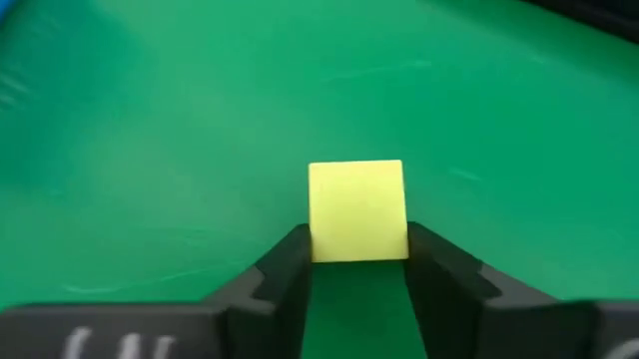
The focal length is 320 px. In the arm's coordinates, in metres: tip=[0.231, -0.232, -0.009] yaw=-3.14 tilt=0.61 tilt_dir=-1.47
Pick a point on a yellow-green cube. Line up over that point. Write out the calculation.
Yellow-green cube: at (357, 208)
Going straight down, the gripper lands at: (351, 235)
Gap right in the picture ≈ 0.001 m
Gap up in the picture ≈ 0.006 m
Picture right, in the arm's axes = (cos(yaw), sin(yaw)) = (cos(-3.14), sin(-3.14)) = (-1.000, -0.002)
Picture up, in the arm's axes = (-sin(yaw), cos(yaw)) = (0.002, -1.000)
Move = gap right × picture right + gap up × picture up = 0.001 × (-1.000, -0.002) + 0.006 × (0.002, -1.000) = (-0.001, -0.006) m
Goal = tip + move = (0.231, -0.232) + (-0.001, -0.006) = (0.230, -0.238) m
Distance to move = √((-0.001)² + (-0.006)²) = 0.006 m
Already lined up (within 0.02 m)? 0.006 < 0.02, so yes
